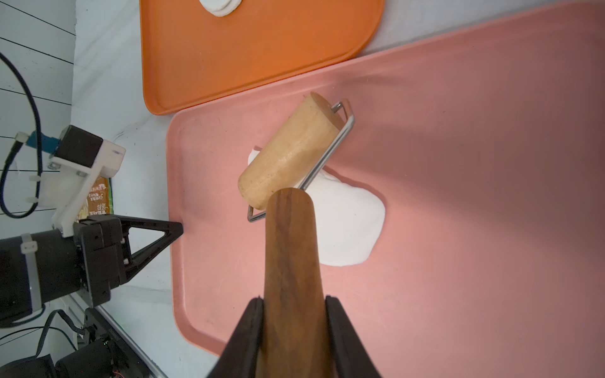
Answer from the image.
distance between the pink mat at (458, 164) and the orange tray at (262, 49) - 20.2 cm
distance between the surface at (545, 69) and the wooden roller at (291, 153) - 16.2 cm
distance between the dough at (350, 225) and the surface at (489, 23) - 15.8 cm
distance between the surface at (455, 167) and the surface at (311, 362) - 15.1 cm
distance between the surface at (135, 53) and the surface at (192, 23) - 13.7 cm
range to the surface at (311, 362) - 6.2 cm
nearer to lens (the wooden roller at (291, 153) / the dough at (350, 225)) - the wooden roller
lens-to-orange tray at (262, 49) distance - 21.7 cm
